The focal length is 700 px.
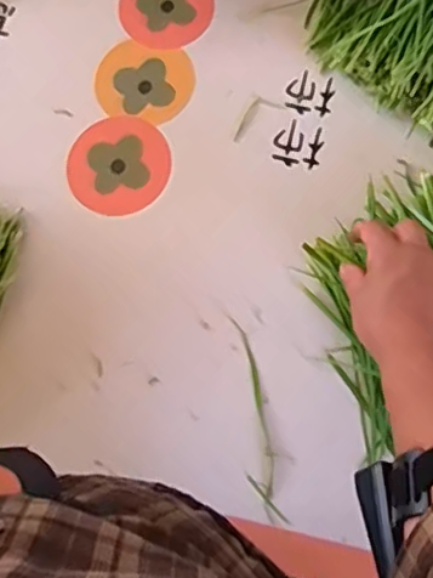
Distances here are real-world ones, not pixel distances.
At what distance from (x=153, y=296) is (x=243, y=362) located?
9.7 centimetres

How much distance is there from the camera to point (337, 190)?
637 mm

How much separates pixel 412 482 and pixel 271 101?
15.82 inches

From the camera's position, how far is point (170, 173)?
25.47 inches

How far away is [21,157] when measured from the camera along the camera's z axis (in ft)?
2.13

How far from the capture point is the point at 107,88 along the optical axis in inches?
26.19

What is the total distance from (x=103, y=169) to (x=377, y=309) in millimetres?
307

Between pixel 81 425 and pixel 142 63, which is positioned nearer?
pixel 81 425

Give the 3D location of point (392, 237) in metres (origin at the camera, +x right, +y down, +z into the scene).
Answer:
(0.128, -0.038, 0.497)

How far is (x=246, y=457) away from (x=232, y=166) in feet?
0.85

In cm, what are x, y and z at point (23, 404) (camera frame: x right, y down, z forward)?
(-16.0, 9.5, 60.2)

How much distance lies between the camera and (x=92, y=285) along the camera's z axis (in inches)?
24.34

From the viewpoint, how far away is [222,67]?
2.210ft

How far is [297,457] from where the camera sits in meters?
0.59

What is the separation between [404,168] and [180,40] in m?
0.26

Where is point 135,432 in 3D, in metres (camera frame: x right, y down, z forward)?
(-0.067, 0.118, 0.596)

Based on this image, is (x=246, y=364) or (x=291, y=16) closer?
(x=246, y=364)

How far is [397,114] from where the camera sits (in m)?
0.65

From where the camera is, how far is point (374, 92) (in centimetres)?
64.7

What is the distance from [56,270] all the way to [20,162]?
11.3 cm
